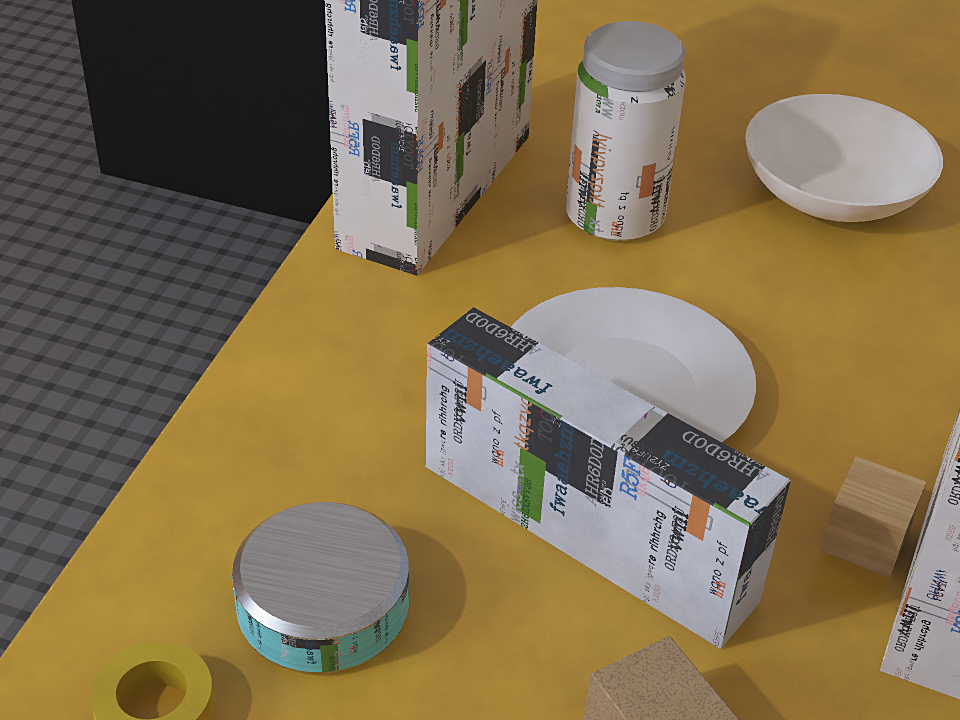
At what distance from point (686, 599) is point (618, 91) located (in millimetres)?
324

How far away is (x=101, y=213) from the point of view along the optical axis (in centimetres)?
225.6

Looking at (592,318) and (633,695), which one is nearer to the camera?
(633,695)

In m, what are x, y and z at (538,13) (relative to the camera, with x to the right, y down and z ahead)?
(0.046, -0.275, 1.185)

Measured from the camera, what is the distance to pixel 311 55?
2046mm

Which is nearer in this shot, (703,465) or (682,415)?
(703,465)

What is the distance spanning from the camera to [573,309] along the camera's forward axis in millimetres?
899

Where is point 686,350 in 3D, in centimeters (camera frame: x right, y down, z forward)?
(12.2, -0.6, 88.4)

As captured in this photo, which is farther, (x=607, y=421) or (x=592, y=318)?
(x=592, y=318)

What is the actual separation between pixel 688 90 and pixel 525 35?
178 millimetres

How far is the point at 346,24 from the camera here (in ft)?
2.753

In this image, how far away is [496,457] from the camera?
0.769 meters

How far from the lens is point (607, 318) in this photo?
0.899 meters

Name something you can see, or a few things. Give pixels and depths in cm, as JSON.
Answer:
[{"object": "can", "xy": [321, 587], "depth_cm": 70.9}, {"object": "box", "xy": [602, 474], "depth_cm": 72.0}]

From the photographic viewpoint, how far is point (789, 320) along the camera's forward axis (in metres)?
0.918

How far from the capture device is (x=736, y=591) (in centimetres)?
70.6

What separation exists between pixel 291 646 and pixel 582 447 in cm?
16.6

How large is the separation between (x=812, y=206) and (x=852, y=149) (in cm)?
10.6
